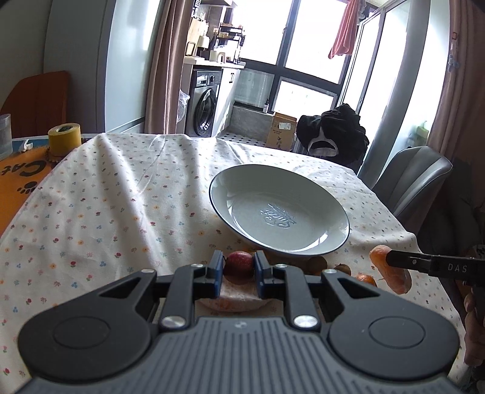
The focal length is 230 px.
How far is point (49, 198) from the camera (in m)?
0.247
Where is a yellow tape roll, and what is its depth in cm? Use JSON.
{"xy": [64, 137], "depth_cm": 34.4}
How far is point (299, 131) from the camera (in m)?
1.236
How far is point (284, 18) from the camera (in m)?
2.038
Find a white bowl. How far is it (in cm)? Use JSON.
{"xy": [273, 207], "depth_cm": 34.7}
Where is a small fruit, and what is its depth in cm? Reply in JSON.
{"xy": [238, 271], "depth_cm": 12.3}
